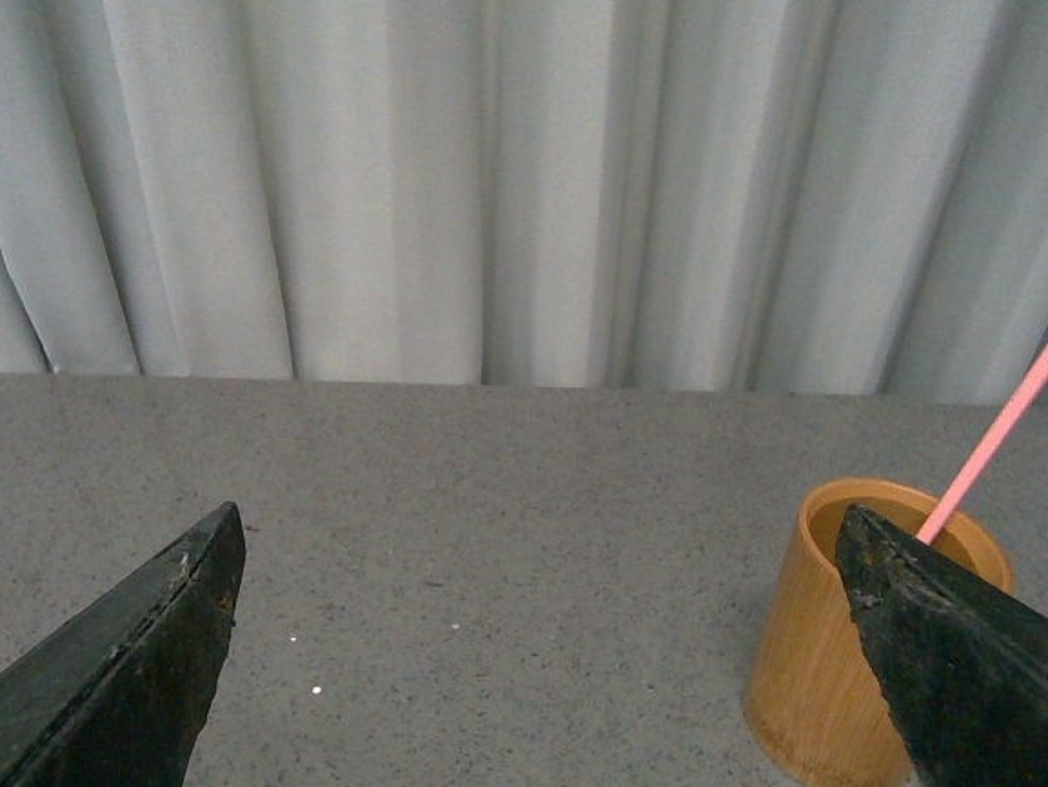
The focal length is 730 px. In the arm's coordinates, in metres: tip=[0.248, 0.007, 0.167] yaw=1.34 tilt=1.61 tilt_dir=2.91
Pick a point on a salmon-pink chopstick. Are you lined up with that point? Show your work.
Salmon-pink chopstick: at (961, 486)
Spot straight below the gripper: below the image
Gap right in the image ~ 0.203 m
Gap up in the image ~ 0.175 m
Image right, in the arm's axes = (cos(yaw), sin(yaw)) = (cos(1.34), sin(1.34)) = (0.229, 0.973)
Image up, in the arm's axes = (-sin(yaw), cos(yaw)) = (-0.973, 0.229)
Move = gap right * image right + gap up * image up = 0.203 * (0.229, 0.973) + 0.175 * (-0.973, 0.229) = (-0.124, 0.238) m
Goal = tip + move = (0.248, 0.007) + (-0.124, 0.238) = (0.124, 0.245) m
Distance to move = sqrt((-0.124)**2 + 0.238**2) = 0.268 m
Lined up (within 0.02 m)? 0.268 >= 0.02, so no
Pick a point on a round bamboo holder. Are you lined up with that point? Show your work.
Round bamboo holder: at (816, 709)
Spot straight below the gripper: below the image
Gap right in the image ~ 0.141 m
Gap up in the image ~ 0.134 m
Image right, in the arm's axes = (cos(yaw), sin(yaw)) = (cos(1.34), sin(1.34)) = (0.229, 0.973)
Image up, in the arm's axes = (-sin(yaw), cos(yaw)) = (-0.973, 0.229)
Move = gap right * image right + gap up * image up = 0.141 * (0.229, 0.973) + 0.134 * (-0.973, 0.229) = (-0.098, 0.168) m
Goal = tip + move = (0.248, 0.007) + (-0.098, 0.168) = (0.150, 0.175) m
Distance to move = sqrt((-0.098)**2 + 0.168**2) = 0.194 m
Lined up (within 0.02 m)? 0.194 >= 0.02, so no
